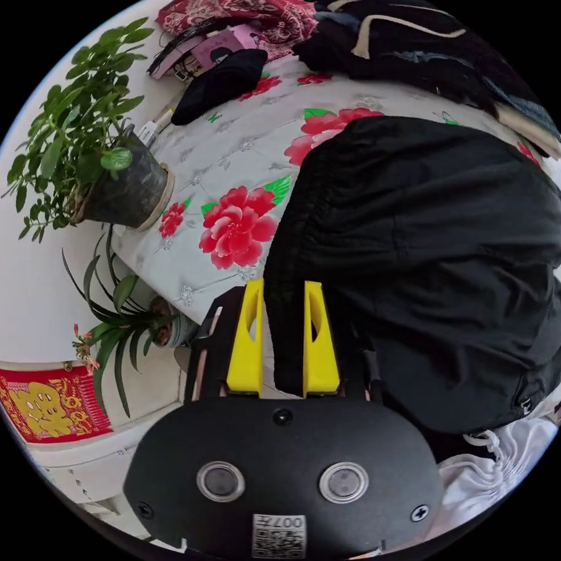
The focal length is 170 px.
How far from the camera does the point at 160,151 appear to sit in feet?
1.20

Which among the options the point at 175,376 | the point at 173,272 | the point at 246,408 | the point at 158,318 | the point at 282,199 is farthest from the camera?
the point at 175,376

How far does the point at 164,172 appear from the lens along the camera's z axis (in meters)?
0.27

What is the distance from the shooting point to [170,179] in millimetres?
283

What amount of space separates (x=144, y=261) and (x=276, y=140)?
33.3 cm

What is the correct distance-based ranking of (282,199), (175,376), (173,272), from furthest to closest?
(175,376) → (173,272) → (282,199)

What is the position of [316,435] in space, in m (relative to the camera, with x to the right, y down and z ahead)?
(0.010, 0.047, 0.040)

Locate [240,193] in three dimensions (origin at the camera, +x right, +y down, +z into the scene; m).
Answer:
(-0.058, -0.124, 0.229)

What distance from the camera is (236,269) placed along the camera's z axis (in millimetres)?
211

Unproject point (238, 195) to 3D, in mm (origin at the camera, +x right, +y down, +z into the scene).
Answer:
(-62, -122, 230)

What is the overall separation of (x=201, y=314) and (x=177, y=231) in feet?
0.50

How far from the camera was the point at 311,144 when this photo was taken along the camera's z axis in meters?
0.20

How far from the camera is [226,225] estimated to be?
229 millimetres

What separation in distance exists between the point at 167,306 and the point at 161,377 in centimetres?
99.2

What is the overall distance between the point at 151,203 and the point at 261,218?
0.787ft

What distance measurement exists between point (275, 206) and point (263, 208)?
0.02 m

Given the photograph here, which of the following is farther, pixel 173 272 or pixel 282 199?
pixel 173 272

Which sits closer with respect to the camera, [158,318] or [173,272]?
[173,272]

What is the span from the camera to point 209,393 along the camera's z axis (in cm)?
5.6

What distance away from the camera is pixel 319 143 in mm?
193

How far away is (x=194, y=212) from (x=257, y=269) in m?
0.16

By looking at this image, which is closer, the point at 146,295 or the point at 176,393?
the point at 146,295

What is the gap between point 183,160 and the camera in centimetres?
30.1
